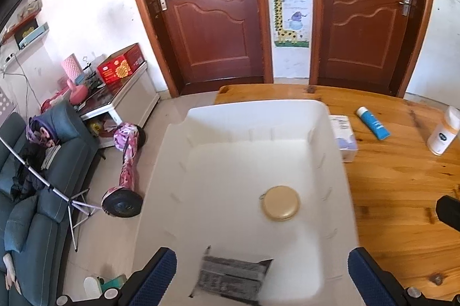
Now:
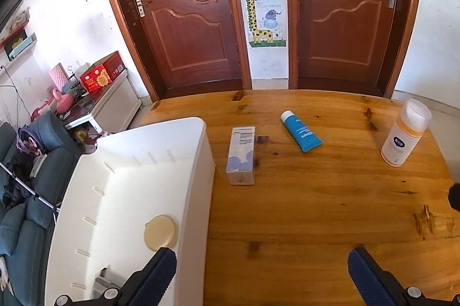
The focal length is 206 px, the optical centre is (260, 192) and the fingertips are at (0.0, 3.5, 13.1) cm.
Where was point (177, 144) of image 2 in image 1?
[286, 124]
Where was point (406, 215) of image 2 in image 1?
[449, 189]
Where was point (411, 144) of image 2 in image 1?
[450, 138]
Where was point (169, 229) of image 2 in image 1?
[292, 198]
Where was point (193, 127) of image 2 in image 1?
[309, 109]
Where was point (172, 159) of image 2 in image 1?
[272, 137]
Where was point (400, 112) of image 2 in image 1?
[444, 114]
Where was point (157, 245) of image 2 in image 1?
[282, 214]
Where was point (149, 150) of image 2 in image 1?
[250, 127]
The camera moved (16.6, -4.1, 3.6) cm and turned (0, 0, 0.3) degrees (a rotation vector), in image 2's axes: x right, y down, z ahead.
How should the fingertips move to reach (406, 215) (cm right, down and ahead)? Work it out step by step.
In image 1: (449, 189)
Lens distortion: too large to triangulate
Depth ≈ 24.6 cm
Right of the camera ≈ 21.5 cm
Down from the camera ≈ 3.3 cm
Offset = (right, down, depth) − fingertips = (21.5, 3.3, 24.6) − (0.0, 3.5, 13.1) = (21.5, -0.2, 11.5) cm
Between the fingers? no
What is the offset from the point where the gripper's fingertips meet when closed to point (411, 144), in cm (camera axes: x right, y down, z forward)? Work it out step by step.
In image 1: (450, 138)
Lens distortion: too large to triangulate
Depth ≈ 23.5 cm
Right of the camera ≈ 22.1 cm
Down from the camera ≈ -7.2 cm
Offset = (right, down, depth) − fingertips = (22.1, -7.2, 23.5) − (0.0, 3.5, 13.1) = (22.1, -10.7, 10.4) cm
Between the fingers? no
